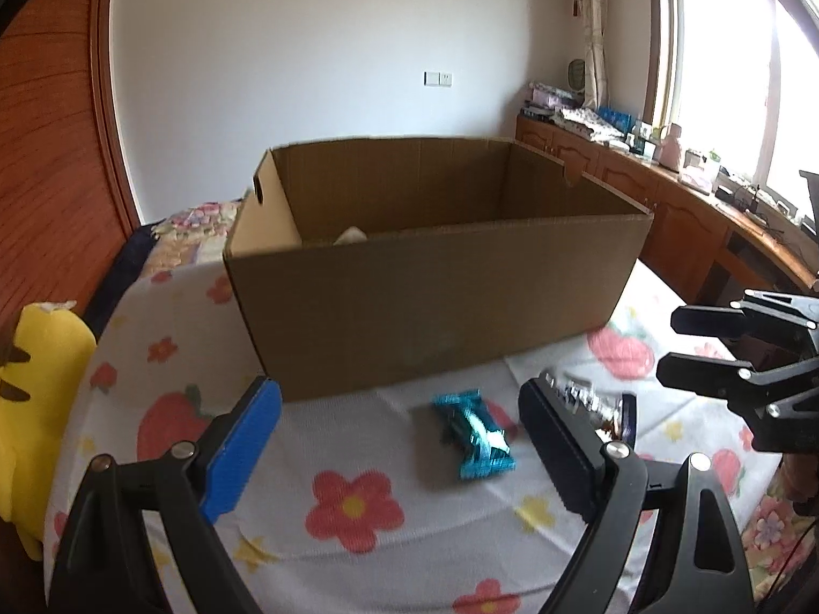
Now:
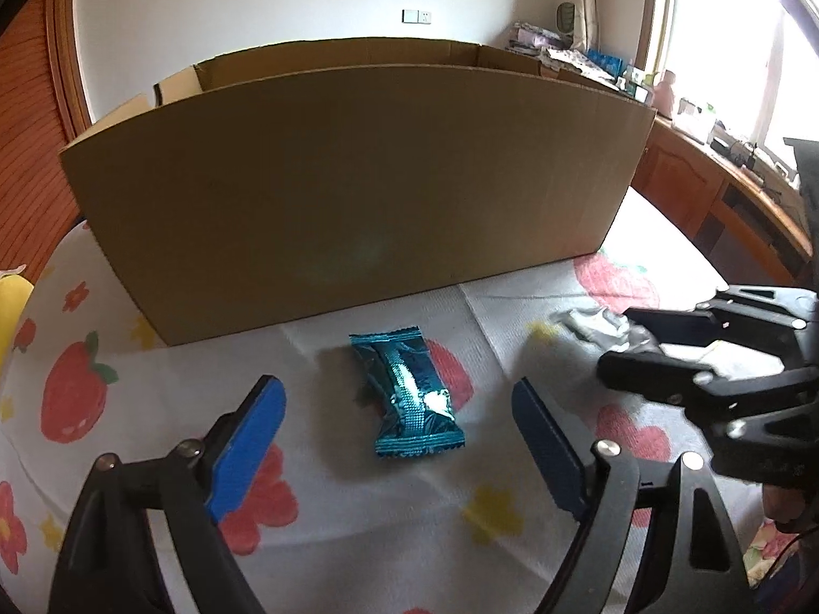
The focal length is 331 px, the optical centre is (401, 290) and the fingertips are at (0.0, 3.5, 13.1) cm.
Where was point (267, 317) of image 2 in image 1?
[362, 384]
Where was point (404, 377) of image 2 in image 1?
[475, 424]
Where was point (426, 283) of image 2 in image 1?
[480, 359]
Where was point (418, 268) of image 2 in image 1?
[479, 349]
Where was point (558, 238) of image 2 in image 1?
[576, 320]
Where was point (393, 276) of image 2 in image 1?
[461, 354]
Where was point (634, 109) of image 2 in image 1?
[635, 224]
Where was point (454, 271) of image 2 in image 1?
[501, 349]
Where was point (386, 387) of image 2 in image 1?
[465, 432]
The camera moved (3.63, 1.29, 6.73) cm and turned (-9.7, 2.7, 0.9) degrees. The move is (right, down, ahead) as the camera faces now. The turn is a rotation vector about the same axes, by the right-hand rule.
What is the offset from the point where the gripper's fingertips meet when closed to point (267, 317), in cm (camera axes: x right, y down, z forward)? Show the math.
In image 1: (362, 384)
Lens distortion: too large to triangulate
Depth ≈ 16.0 cm
Right of the camera ≈ -6.9 cm
Down from the camera ≈ 1.4 cm
Offset = (right, down, depth) − fingertips = (-6.9, 1.4, 16.0) − (0.0, 3.5, 13.1) = (-6.9, -2.1, 2.9) cm
Between the fingers? no
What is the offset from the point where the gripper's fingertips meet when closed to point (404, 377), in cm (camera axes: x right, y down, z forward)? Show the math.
In image 1: (475, 424)
Lens distortion: too large to triangulate
Depth ≈ 13.1 cm
Right of the camera = (x − centre x) × depth ÷ focal length = (404 − 401) × 13.1 ÷ 331 = 0.1 cm
Down from the camera = (y − centre y) × depth ÷ focal length = (377 − 290) × 13.1 ÷ 331 = 3.4 cm
Offset = (right, down, depth) − fingertips = (0.1, 3.4, 13.1) − (0.0, 3.5, 13.1) = (0.1, -0.1, 0.0) cm
Between the fingers? yes
